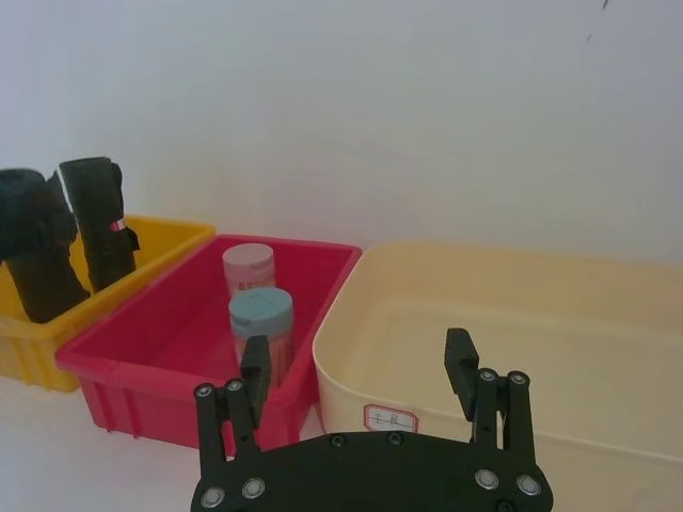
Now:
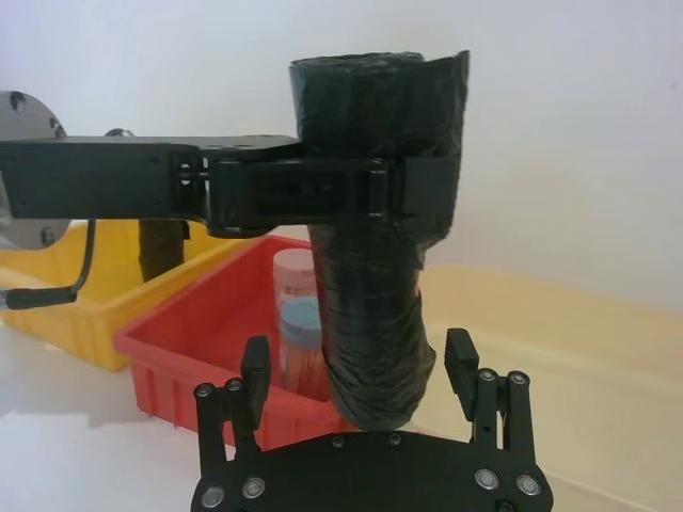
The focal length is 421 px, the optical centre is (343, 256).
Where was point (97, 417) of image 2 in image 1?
[55, 438]
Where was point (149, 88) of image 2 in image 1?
[80, 100]
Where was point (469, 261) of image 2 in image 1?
[421, 236]
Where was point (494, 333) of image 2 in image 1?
[453, 302]
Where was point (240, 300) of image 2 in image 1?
[196, 303]
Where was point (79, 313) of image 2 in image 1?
[23, 336]
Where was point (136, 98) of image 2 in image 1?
[67, 112]
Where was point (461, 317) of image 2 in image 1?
[419, 291]
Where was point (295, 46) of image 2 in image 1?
[221, 41]
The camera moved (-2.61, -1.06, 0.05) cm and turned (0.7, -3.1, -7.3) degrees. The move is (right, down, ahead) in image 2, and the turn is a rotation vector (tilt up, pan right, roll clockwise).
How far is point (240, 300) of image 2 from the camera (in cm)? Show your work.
Same point in image 1: (196, 303)
Lens distortion: small
Without the rotation = (196, 303) rotated by (-0.7, 3.1, 7.3) degrees = (216, 290)
Parallax in x = 216 - 240 = -24 px
Pixels from centre = 216 - 343 = -127 px
Depth = (focal length · move right - pixels from centre · move ahead) / parallax = (421 · (-2.61) - (-127) · 0.05) / (-24) = (-1098.81 - (-6.35)) / (-24) = -1092.46 / (-24) = 45.5 cm
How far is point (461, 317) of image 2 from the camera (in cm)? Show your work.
Same point in image 1: (419, 291)
Lens distortion: small
Without the rotation = (419, 291) rotated by (-0.7, 3.1, 7.3) degrees = (437, 308)
Parallax in x = 437 - 461 = -24 px
Pixels from centre = 437 - 343 = 94 px
Depth = (focal length · move right - pixels from centre · move ahead) / parallax = (421 · (-2.61) - 94 · 0.05) / (-24) = (-1098.81 - 4.7) / (-24) = -1103.51 / (-24) = 46.0 cm
